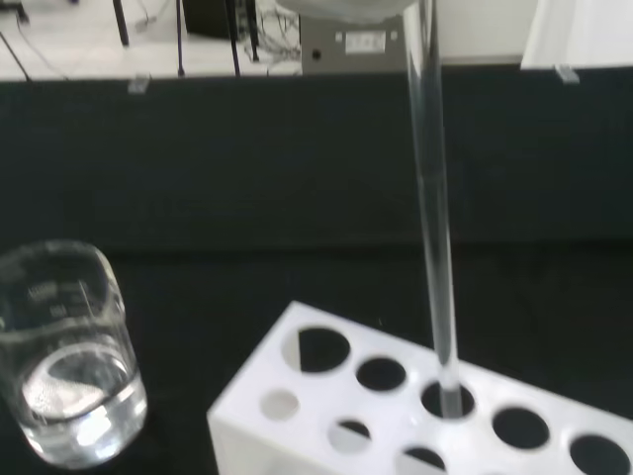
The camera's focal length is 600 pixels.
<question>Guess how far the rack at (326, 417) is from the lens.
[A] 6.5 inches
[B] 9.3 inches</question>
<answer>B</answer>
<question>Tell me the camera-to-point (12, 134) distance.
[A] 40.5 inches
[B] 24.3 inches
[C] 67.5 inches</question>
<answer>B</answer>
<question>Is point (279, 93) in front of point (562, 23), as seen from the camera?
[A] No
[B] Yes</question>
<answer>B</answer>
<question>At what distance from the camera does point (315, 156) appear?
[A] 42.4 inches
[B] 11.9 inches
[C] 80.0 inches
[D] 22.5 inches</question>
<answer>D</answer>
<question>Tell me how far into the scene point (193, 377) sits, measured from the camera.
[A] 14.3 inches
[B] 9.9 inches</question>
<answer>A</answer>
